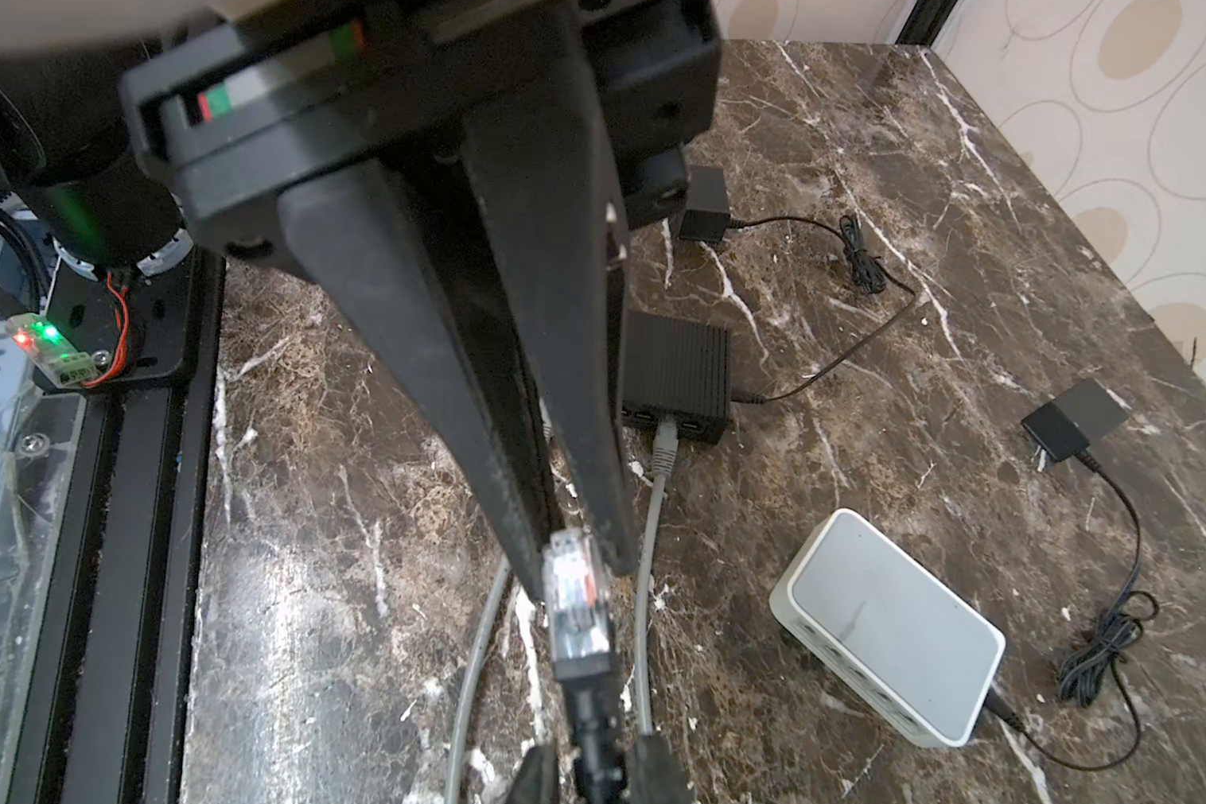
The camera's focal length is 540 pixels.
- In a depth map from this camera where larger values mean farther, would the black boot have a smaller value than the black power adapter?
- Yes
- If the black boot were shoved sideways into the switch, which side of the black boot would take the hit, left or right, as the camera sees it?
- Right
- If the black boot and the black power adapter were lined up directly in front of the lens without changing how far each is from it, which would stay fully visible, the black power adapter or the black boot?
- The black boot
- Which direction, right or left as seen in the image, should the switch be nudged to get it closer to the black boot?
- Left
- If objects were handed over in order from the top of the image to the bottom, which of the black power adapter or the black boot would be handed over first?
- The black power adapter
- Along a one-metre shelf, which could you line up fewer of, end to end: the black power adapter or the switch?
- The switch
